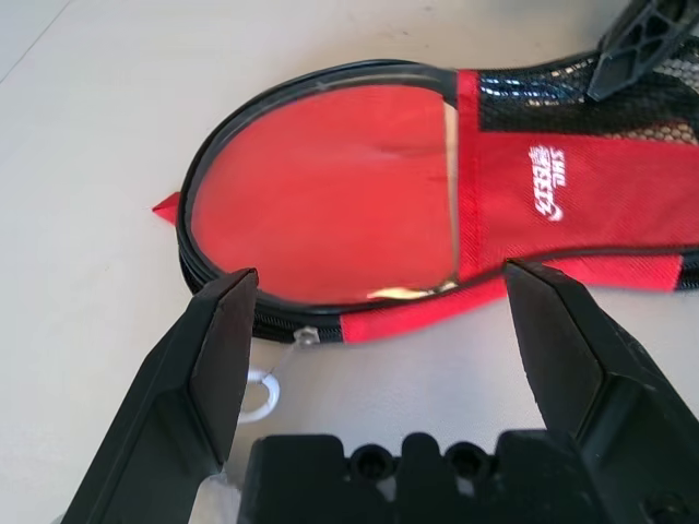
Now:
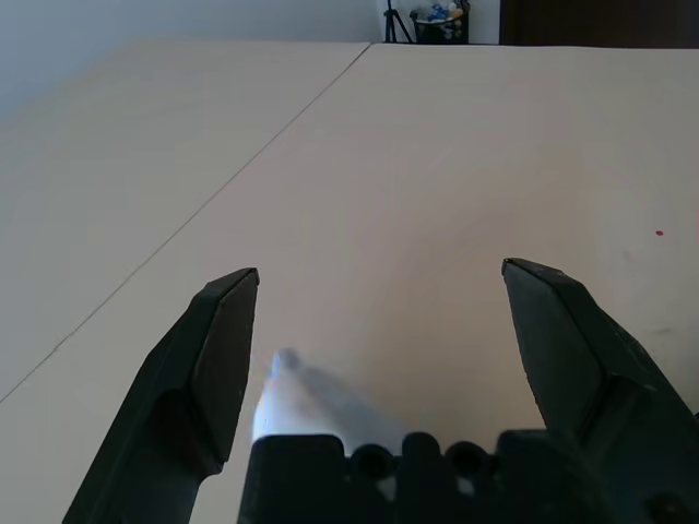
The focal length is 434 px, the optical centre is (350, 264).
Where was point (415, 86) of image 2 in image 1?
out of view
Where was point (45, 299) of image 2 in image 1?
out of view
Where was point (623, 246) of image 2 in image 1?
out of view
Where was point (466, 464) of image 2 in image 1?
on the gripper
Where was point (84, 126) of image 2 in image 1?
out of view
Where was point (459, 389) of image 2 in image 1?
[272, 52]
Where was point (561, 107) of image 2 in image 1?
out of view
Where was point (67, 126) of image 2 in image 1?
out of view
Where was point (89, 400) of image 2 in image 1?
out of view
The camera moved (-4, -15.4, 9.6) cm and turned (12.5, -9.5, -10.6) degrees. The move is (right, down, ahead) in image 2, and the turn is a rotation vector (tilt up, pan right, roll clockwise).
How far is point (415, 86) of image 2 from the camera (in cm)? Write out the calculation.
Match in image 1: out of view, so can't triangulate
Depth: about 48.8 cm
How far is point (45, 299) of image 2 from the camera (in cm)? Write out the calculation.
Match in image 1: out of view, so can't triangulate
Depth: about 35.3 cm
